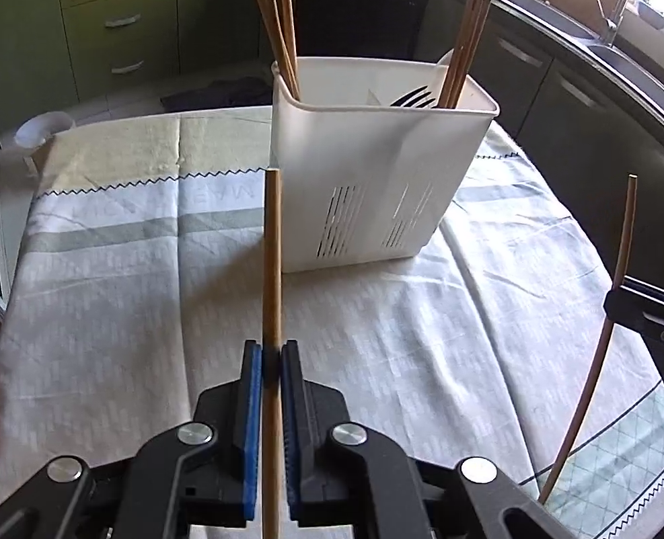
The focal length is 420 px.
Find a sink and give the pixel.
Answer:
(640, 76)

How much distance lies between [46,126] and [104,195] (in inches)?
49.55

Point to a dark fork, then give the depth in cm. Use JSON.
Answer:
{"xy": [414, 99], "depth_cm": 24.0}

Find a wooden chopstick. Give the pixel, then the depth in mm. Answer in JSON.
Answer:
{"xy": [272, 257], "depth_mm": 131}

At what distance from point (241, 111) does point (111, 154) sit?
0.161 meters

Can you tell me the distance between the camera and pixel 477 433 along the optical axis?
28.0 centimetres

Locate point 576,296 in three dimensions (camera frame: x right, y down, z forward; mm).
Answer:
(259, 30, 382)

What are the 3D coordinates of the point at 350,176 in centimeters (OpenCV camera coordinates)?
(1.2, -5.8, 25.6)

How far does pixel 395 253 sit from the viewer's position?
0.349 m

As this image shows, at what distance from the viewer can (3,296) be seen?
0.880m

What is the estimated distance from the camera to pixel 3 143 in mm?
1278

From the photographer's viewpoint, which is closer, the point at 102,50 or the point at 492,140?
the point at 492,140

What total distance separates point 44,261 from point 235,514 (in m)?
0.322

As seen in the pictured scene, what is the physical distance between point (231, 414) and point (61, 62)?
1723 millimetres

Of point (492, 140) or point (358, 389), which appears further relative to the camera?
point (492, 140)

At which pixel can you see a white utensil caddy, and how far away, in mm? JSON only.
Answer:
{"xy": [373, 176], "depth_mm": 261}

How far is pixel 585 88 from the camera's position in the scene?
28.81 inches

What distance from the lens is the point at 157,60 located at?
1494 mm

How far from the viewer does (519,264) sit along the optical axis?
0.389m

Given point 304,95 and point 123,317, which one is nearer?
point 304,95

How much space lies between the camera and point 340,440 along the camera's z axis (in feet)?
0.253

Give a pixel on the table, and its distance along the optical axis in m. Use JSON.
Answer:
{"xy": [138, 297], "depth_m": 0.292}
